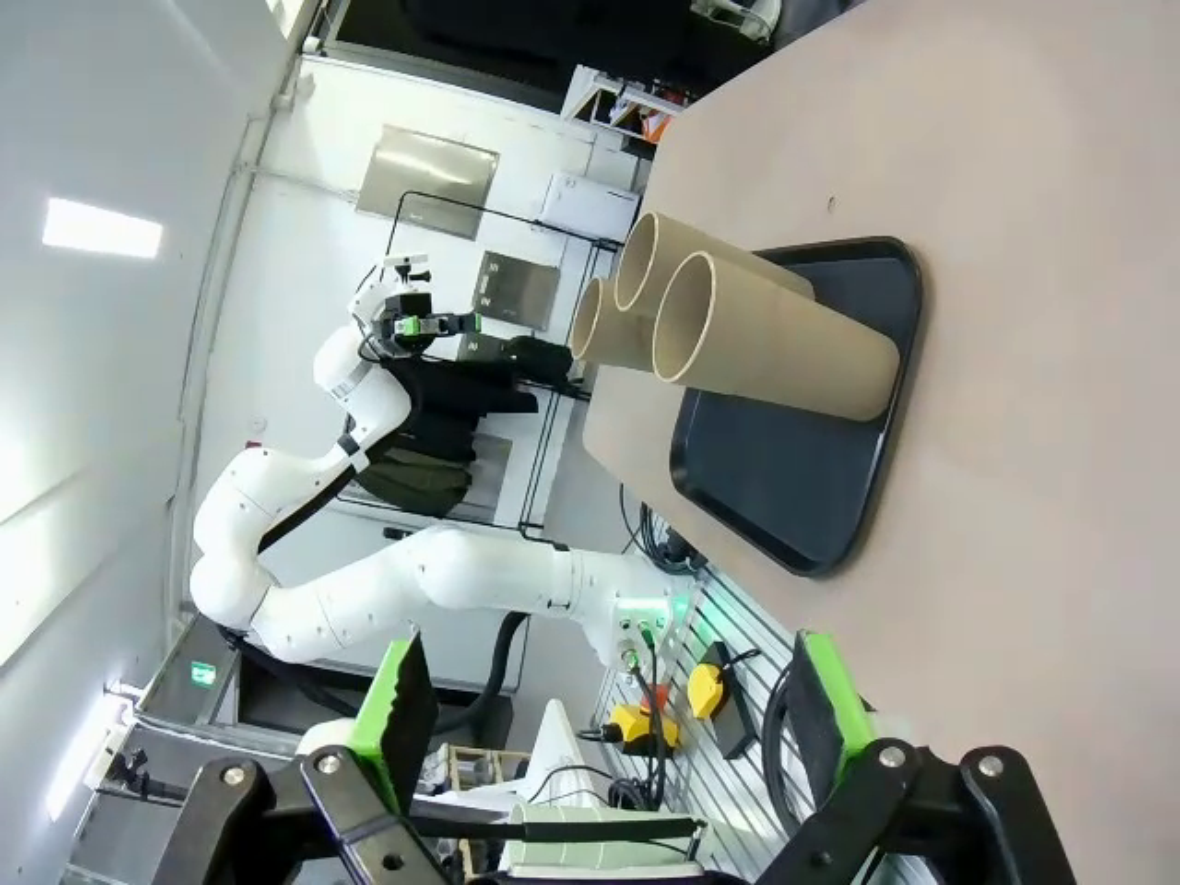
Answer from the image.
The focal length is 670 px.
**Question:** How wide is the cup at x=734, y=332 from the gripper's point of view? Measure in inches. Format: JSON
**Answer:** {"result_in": 2.9}

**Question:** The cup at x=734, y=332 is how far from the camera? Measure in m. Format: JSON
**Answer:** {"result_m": 0.382}

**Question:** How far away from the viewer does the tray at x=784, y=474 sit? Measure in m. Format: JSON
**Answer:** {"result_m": 0.554}

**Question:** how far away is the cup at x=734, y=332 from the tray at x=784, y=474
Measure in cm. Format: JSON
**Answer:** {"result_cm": 20.9}

